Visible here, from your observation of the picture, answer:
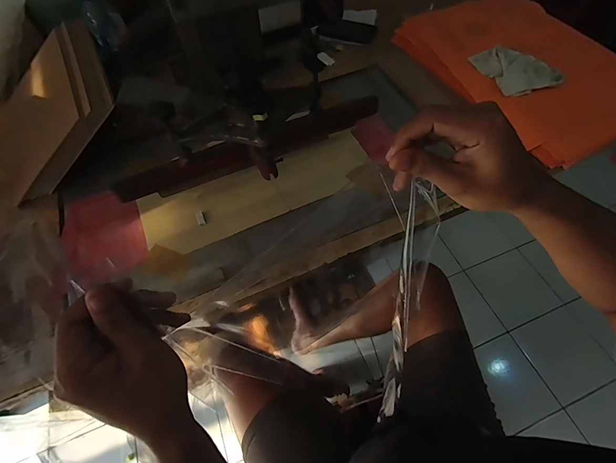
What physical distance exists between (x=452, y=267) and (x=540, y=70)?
39.35 inches

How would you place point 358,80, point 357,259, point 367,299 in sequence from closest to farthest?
point 358,80
point 367,299
point 357,259

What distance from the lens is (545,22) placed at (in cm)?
82.1

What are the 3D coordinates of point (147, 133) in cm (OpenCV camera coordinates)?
(-35.8, -21.9, 70.9)

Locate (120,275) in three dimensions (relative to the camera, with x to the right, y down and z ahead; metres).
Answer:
(-0.306, 0.072, 0.518)

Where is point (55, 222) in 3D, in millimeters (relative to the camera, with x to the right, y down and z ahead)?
(-468, -16, 589)

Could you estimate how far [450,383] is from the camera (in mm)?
577

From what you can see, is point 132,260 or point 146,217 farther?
point 146,217

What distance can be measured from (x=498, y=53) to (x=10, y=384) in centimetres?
108.5

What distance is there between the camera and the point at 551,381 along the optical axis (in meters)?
1.251

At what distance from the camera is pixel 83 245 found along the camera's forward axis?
21.86 inches

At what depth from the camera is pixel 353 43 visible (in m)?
0.843

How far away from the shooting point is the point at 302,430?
64.2 cm

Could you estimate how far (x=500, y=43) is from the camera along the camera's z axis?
766 millimetres

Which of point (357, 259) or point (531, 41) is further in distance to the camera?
point (357, 259)

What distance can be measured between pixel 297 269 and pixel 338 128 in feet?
0.941

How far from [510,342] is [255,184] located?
134.1 cm

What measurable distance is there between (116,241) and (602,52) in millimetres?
1140

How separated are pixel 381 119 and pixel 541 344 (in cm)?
119.1

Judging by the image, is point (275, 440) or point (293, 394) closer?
point (275, 440)

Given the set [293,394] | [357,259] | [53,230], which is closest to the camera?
[53,230]

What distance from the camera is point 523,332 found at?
132.3 cm

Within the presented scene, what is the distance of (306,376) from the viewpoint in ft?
3.141
